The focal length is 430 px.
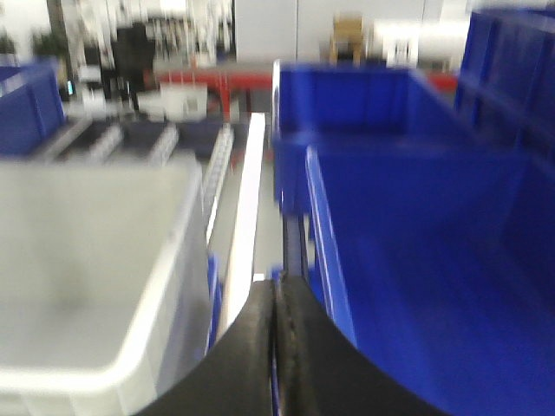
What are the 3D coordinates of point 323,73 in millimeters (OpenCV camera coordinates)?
(108, -275, 999)

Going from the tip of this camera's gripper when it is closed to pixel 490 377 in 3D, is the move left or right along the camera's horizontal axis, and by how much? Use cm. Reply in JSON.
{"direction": "right", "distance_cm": 24.1}

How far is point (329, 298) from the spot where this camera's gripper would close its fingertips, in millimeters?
274

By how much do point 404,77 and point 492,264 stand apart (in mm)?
495

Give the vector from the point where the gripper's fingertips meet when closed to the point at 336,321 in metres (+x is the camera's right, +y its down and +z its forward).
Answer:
(0.048, 0.076, 0.234)

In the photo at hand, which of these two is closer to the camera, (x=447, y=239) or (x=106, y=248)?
(x=106, y=248)

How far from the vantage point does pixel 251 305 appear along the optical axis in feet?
0.34

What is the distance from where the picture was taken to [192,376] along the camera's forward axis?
2.91 inches

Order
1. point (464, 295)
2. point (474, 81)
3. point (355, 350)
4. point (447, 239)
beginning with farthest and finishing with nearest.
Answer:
point (474, 81) > point (447, 239) > point (464, 295) > point (355, 350)

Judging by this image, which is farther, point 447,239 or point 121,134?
point 121,134

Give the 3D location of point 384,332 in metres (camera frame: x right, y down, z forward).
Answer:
(0.136, 0.178, 0.551)

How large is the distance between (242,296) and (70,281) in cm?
22.1

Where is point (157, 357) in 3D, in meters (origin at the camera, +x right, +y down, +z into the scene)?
(-0.085, 0.117, 0.308)

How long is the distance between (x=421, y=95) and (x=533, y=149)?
0.28m

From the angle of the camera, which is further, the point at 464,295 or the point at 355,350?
the point at 464,295

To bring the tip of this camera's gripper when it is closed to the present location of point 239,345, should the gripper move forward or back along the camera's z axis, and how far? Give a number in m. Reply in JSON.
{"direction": "back", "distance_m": 0.036}

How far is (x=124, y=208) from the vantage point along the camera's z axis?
0.50 meters

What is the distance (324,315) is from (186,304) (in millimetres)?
337

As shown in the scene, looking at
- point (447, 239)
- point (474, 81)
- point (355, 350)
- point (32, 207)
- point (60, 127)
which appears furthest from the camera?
point (60, 127)

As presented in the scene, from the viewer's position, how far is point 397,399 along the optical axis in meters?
0.07

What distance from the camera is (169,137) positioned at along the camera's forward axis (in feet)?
3.46

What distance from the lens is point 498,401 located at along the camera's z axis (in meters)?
0.46

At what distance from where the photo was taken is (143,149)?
1.07m

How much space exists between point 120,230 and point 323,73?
65.1cm

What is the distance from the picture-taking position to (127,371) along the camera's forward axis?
0.843 feet

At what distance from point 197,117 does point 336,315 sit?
0.87 metres

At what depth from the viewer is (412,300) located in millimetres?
605
